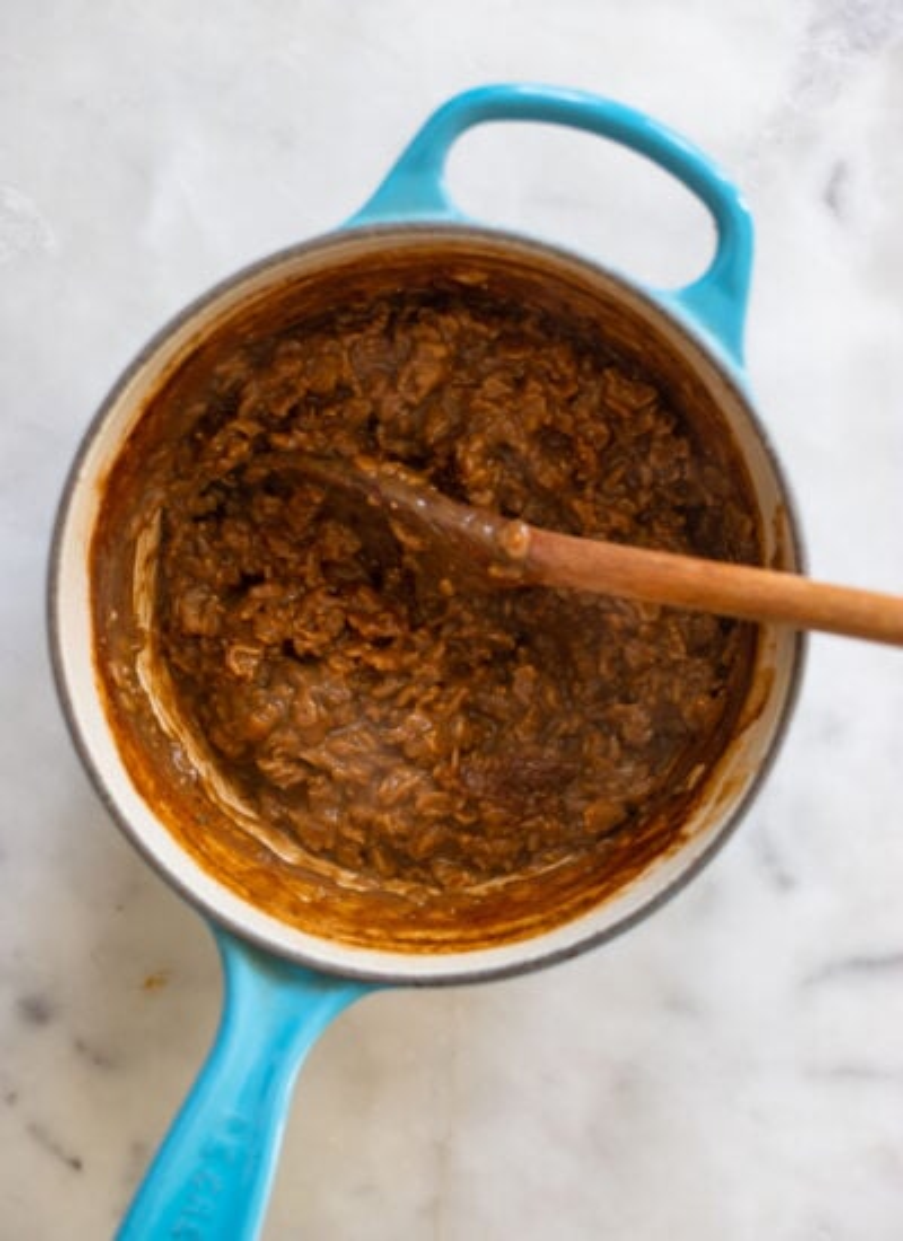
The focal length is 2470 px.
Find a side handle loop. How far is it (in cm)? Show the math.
Pixel: (615, 125)
Opposite edges: (421, 129), (750, 242)
Apparent size = √((750 - 421)² + (242 - 129)²) = 348 px
True size ≈ 8.6 cm
Depth = focal length · true size / apparent size = 2470 · 8.6 / 348 = 61.0 cm
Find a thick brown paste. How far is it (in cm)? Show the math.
Pixel: (427, 653)
Opposite edges: (292, 328), (585, 851)
Apparent size = √((585 - 292)² + (851 - 328)²) = 599 px
True size ≈ 16.8 cm
Depth = focal length · true size / apparent size = 2470 · 16.8 / 599 = 69.3 cm
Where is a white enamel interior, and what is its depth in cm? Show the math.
Pixel: (181, 860)
Opposite edges: (66, 508), (737, 806)
Apparent size = √((737 - 66)² + (806 - 508)²) = 734 px
True size ≈ 18.3 cm
Depth = focal length · true size / apparent size = 2470 · 18.3 / 734 = 61.6 cm
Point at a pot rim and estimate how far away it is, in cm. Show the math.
Pixel: (439, 960)
Opposite edges: (384, 222), (459, 980)
Apparent size = √((459 - 384)² + (980 - 222)²) = 762 px
True size ≈ 18.6 cm
Depth = focal length · true size / apparent size = 2470 · 18.6 / 762 = 60.3 cm
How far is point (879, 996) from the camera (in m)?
0.70
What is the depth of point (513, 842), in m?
0.69
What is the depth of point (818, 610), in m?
0.59
